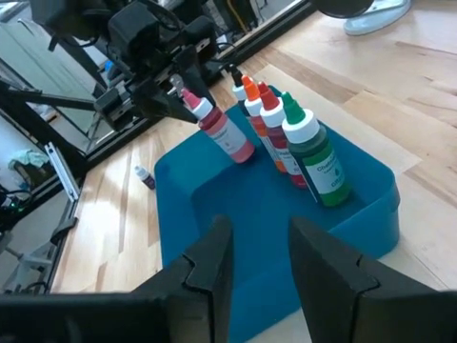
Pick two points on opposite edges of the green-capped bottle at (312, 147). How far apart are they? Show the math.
True size ≈ 3.0 cm
Edges: (293, 156), (328, 141)
Apparent size = √((328 - 293)² + (156 - 141)²) = 38 px
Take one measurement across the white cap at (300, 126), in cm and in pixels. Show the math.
True size ≈ 2.6 cm
Edges: (285, 135), (315, 119)
Apparent size = √((315 - 285)² + (135 - 119)²) = 34 px
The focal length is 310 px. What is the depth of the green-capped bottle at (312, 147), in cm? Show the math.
Depth = focal length × true size / apparent size = 310 × 3.0 / 38 = 24.5 cm
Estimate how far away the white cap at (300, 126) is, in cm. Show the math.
Depth = focal length × true size / apparent size = 310 × 2.6 / 34 = 23.7 cm
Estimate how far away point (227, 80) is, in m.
0.69
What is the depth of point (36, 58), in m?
3.60
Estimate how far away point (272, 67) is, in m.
0.61
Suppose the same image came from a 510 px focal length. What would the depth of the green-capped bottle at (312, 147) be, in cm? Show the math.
Depth = focal length × true size / apparent size = 510 × 3.0 / 38 = 40.3 cm
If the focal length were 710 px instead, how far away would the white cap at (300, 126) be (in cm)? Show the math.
Depth = focal length × true size / apparent size = 710 × 2.6 / 34 = 54.3 cm
